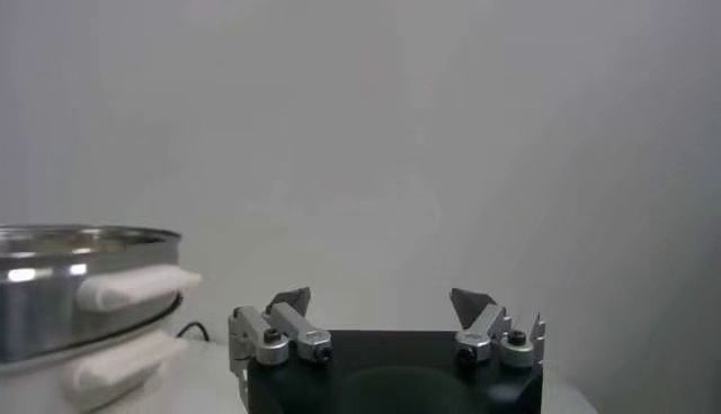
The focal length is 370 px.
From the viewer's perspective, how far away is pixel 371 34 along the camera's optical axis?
0.631 metres

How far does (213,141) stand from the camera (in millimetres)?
677

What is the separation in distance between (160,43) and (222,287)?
0.477 meters

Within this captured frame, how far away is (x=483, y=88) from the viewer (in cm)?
60.3

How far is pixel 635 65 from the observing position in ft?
1.867

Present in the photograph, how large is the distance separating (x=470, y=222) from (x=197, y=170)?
499mm

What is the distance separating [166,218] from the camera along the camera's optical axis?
693mm

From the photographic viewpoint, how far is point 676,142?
1.849 ft

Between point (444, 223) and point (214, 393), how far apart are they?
16.64 inches

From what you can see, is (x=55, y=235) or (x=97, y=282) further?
(x=55, y=235)

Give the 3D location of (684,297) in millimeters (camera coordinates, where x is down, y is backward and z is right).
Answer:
(138, -566, 495)

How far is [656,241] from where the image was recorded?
1.871ft

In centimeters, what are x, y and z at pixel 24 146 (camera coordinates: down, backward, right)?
(-12.5, -74.1, -69.0)

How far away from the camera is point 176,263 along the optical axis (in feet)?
1.224

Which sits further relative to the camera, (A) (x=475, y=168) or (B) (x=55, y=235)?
(A) (x=475, y=168)

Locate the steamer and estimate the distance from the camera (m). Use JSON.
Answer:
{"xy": [69, 281], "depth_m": 0.267}

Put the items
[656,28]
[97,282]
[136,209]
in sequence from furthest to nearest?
[136,209]
[656,28]
[97,282]

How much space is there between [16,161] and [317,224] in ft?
2.112
